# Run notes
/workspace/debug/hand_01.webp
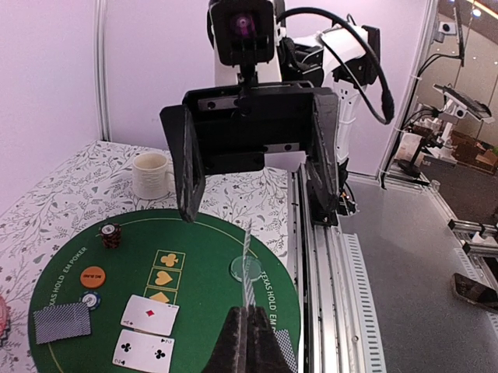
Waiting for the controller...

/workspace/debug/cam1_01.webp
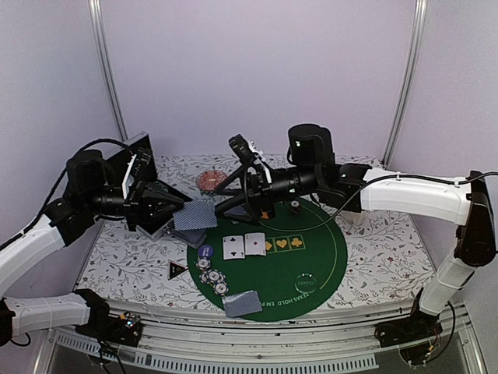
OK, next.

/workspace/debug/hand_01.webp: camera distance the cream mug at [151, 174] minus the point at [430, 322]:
20.6 cm.
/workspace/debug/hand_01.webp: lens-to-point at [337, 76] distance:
47.8 cm.
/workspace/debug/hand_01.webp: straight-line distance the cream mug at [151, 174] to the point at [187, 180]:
48.2 cm.
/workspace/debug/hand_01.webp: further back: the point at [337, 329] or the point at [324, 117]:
The point at [337, 329].
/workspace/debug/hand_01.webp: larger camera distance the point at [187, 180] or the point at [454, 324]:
The point at [454, 324].
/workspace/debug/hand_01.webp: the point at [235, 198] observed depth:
67.8 cm.
